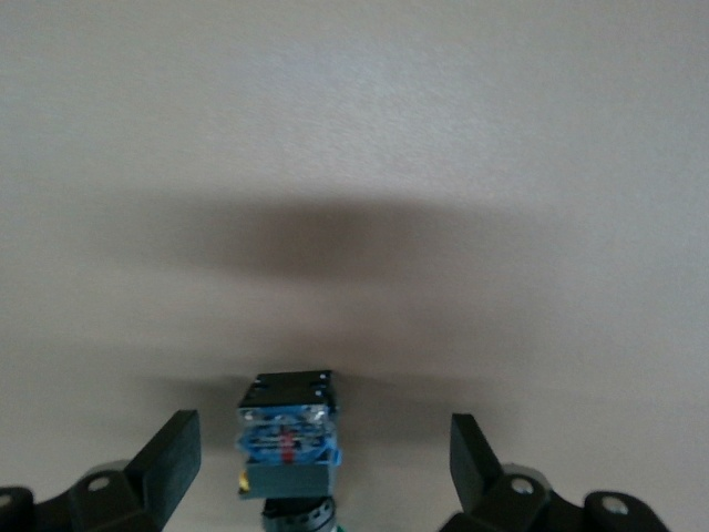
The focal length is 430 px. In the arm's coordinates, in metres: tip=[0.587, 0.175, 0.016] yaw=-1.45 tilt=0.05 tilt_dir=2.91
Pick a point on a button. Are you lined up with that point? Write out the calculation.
Button: pixel (286, 442)
Where the gripper would land: (329, 423)
Gap right in the picture ≈ -0.016 m
Gap up in the picture ≈ -0.004 m
Picture right, in the arm's axes = (cos(yaw), sin(yaw)) = (cos(-1.45), sin(-1.45)) = (0.121, -0.993)
Picture up, in the arm's axes = (-sin(yaw), cos(yaw)) = (0.993, 0.121)
Move = gap right × picture right + gap up × picture up = -0.016 × (0.121, -0.993) + (-0.004) × (0.993, 0.121) = (-0.006, 0.015) m
Target = tip + move = (0.587, 0.175) + (-0.006, 0.015) = (0.581, 0.190) m
Length of the move = √((-0.006)² + 0.015²) = 0.016 m
Lined up (within 0.02 m)? 0.016 < 0.02, so yes
